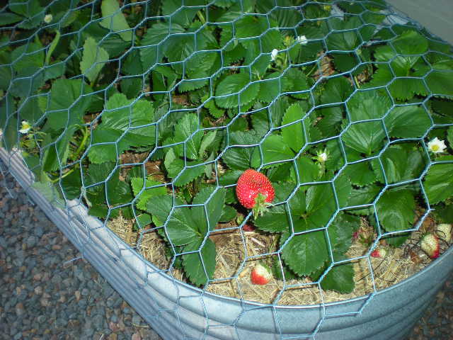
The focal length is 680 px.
is the camera less than 40 in away from the green strawberry leaf at (122, 128)
True or false?
true
distance the ripe red strawberry at (255, 191) and the green strawberry leaf at (122, 128)
Use inches. A rough figure will do.
about 7 in
Which one is closer to the lens, the plant stem at (52, 47) or the ripe red strawberry at (255, 191), in this image?
the ripe red strawberry
Need depth of pixel (304, 47) from the camera. Use inches. A rough figure will do.
about 32 in
